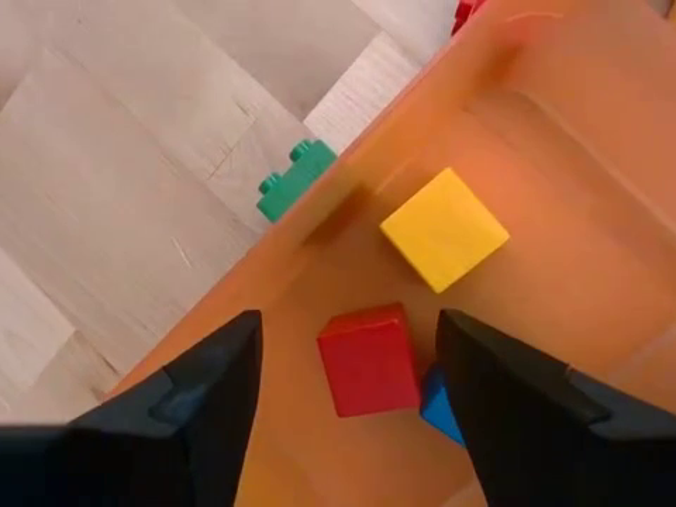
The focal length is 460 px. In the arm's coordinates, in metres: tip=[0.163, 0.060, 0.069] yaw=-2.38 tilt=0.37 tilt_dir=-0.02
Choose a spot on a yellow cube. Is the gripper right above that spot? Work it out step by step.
Yellow cube: at (442, 228)
Spot straight below the gripper: (392, 281)
Gap right in the image ≈ 0.019 m
Gap up in the image ≈ 0.022 m
Image right, in the arm's axes = (cos(yaw), sin(yaw)) = (cos(-2.38), sin(-2.38)) = (-0.724, -0.690)
Image up, in the arm's axes = (-sin(yaw), cos(yaw)) = (0.690, -0.724)
Move = gap right * image right + gap up * image up = 0.019 * (-0.724, -0.690) + 0.022 * (0.690, -0.724) = (0.001, -0.029) m
New position = tip + move = (0.163, 0.060) + (0.001, -0.029) = (0.164, 0.031) m
Length of the move = sqrt(0.001^2 + (-0.029)^2) = 0.029 m
Lined up (within 0.02 m)? 0.029 >= 0.02, so no
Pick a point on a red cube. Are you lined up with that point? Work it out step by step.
Red cube: at (368, 358)
Spot straight below the gripper: (392, 281)
Gap right in the image ≈ -0.005 m
Gap up in the image ≈ -0.021 m
Image right, in the arm's axes = (cos(yaw), sin(yaw)) = (cos(-2.38), sin(-2.38)) = (-0.724, -0.690)
Image up, in the arm's axes = (-sin(yaw), cos(yaw)) = (0.690, -0.724)
Move = gap right * image right + gap up * image up = -0.005 * (-0.724, -0.690) + (-0.021) * (0.690, -0.724) = (-0.011, 0.019) m
New position = tip + move = (0.163, 0.060) + (-0.011, 0.019) = (0.152, 0.079) m
Length of the move = sqrt((-0.011)^2 + 0.019^2) = 0.022 m
Lined up (within 0.02 m)? 0.022 >= 0.02, so no
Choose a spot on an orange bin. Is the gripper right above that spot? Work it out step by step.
Orange bin: at (597, 185)
Spot straight below the gripper: (392, 281)
Gap right in the image ≈ 0.073 m
Gap up in the image ≈ 0.037 m
Image right, in the arm's axes = (cos(yaw), sin(yaw)) = (cos(-2.38), sin(-2.38)) = (-0.724, -0.690)
Image up, in the arm's axes = (-sin(yaw), cos(yaw)) = (0.690, -0.724)
Move = gap right * image right + gap up * image up = 0.073 * (-0.724, -0.690) + 0.037 * (0.690, -0.724) = (-0.027, -0.077) m
New position = tip + move = (0.163, 0.060) + (-0.027, -0.077) = (0.136, -0.017) m
Length of the move = sqrt((-0.027)^2 + (-0.077)^2) = 0.082 m
Lined up (within 0.02 m)? 0.082 >= 0.02, so no
